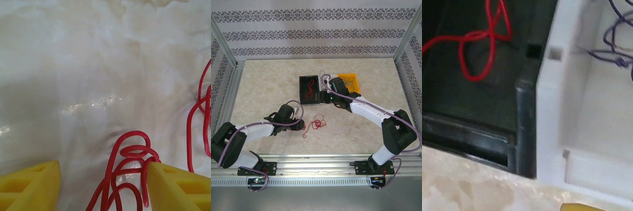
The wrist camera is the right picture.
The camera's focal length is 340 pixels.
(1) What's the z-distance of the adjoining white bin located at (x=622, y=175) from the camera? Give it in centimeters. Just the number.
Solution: 16.9
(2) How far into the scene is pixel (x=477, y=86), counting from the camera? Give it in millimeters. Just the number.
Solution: 241
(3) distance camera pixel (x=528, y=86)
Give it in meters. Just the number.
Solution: 0.152
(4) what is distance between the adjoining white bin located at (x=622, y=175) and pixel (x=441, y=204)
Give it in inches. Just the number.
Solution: 4.9
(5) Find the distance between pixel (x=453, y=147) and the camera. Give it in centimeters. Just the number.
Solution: 20.3
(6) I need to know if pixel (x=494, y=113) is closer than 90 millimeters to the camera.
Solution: no
